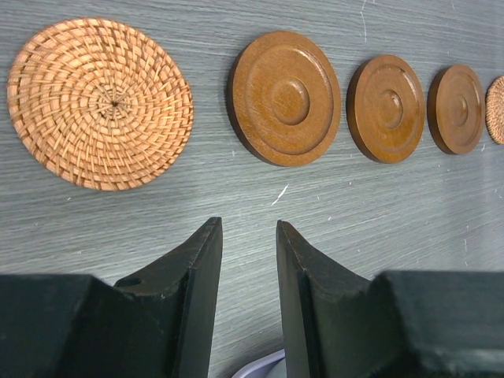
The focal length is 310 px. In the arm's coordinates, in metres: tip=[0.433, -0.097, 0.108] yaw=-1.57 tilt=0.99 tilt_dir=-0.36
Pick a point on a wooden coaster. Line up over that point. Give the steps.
Wooden coaster: at (284, 98)
Spot straight below the gripper: (190, 214)
Error right in the picture ≈ 0.074 m
Error up in the picture ≈ 0.094 m
Picture right, in the arm's axes = (cos(yaw), sin(yaw)) = (cos(-1.57), sin(-1.57)) = (0.001, -1.000)
Picture up, in the arm's axes = (-sin(yaw), cos(yaw)) = (1.000, 0.001)
Move = error right * picture right + error up * picture up = 0.074 * (0.001, -1.000) + 0.094 * (1.000, 0.001) = (0.094, -0.074) m
New position = tip + move = (0.433, -0.097) + (0.094, -0.074) = (0.527, -0.171) m
Distance to move = sqrt(0.094^2 + (-0.074)^2) = 0.120 m
Already lined up (within 0.02 m)? 0.120 >= 0.02, so no
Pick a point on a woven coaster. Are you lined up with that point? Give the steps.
Woven coaster: at (100, 100)
Spot straight below the gripper: (190, 214)
Error right in the picture ≈ -0.062 m
Error up in the picture ≈ 0.073 m
Picture right, in the arm's axes = (cos(yaw), sin(yaw)) = (cos(-1.57), sin(-1.57)) = (0.001, -1.000)
Picture up, in the arm's axes = (-sin(yaw), cos(yaw)) = (1.000, 0.001)
Move = error right * picture right + error up * picture up = -0.062 * (0.001, -1.000) + 0.073 * (1.000, 0.001) = (0.073, 0.062) m
New position = tip + move = (0.433, -0.097) + (0.073, 0.062) = (0.506, -0.035) m
Distance to move = sqrt(0.073^2 + 0.062^2) = 0.096 m
Lined up (within 0.02 m)? 0.096 >= 0.02, so no
